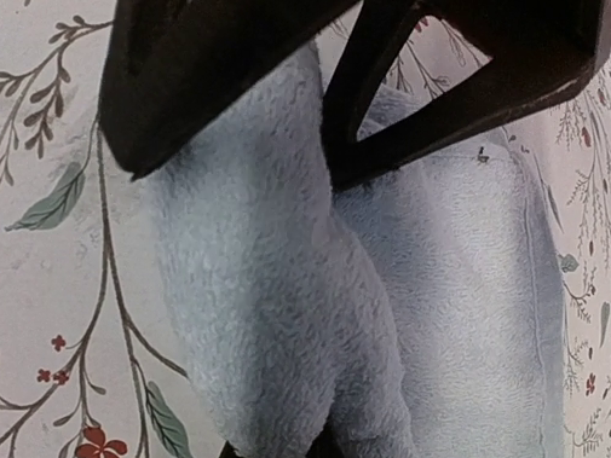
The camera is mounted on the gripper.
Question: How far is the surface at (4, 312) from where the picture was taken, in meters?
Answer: I'd say 0.087 m.

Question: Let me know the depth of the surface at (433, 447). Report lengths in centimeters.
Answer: 14.9 cm, roughly.

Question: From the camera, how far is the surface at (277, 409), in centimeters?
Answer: Close to 7.4 cm.

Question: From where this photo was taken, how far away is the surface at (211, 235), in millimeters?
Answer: 79 mm, roughly.

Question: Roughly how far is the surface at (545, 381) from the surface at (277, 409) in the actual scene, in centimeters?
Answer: Around 18.4 cm.

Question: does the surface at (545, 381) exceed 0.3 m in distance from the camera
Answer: No.

